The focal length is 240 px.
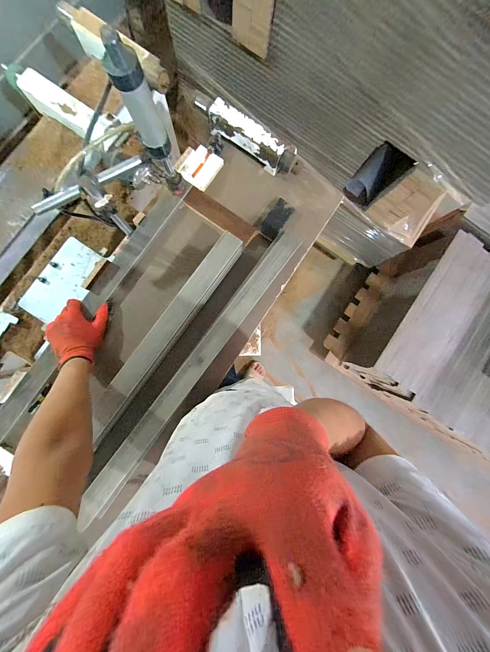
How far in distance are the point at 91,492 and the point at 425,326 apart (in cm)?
136.7

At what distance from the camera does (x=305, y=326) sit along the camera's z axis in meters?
1.48

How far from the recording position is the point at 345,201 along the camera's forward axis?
3.768ft

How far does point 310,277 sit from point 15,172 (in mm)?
1317

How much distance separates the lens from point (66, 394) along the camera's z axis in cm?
36.6

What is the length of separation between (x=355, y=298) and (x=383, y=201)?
0.55 metres

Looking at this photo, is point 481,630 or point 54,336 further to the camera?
point 54,336

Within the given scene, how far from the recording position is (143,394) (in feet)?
1.78

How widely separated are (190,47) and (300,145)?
53.8 centimetres

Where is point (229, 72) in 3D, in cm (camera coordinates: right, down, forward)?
(-6.1, -96.9, 91.1)

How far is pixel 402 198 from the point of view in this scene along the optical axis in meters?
0.90

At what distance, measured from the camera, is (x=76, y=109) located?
57.2 cm

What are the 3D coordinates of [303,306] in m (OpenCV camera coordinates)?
(0.359, -0.121, 1.471)

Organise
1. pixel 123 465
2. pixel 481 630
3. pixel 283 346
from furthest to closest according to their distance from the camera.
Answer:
pixel 283 346 > pixel 123 465 > pixel 481 630

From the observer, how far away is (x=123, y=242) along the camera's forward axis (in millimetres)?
577

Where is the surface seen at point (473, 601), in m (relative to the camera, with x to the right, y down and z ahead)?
(0.157, 0.190, 0.164)

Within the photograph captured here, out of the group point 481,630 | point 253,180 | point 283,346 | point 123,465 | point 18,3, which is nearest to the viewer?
point 481,630

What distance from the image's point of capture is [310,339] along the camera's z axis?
56.43 inches

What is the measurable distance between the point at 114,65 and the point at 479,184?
3.635ft

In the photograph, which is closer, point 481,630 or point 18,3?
point 481,630

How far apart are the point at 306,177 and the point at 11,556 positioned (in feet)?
2.64

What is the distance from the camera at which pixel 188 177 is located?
0.59 meters

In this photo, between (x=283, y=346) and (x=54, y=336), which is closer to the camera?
(x=54, y=336)
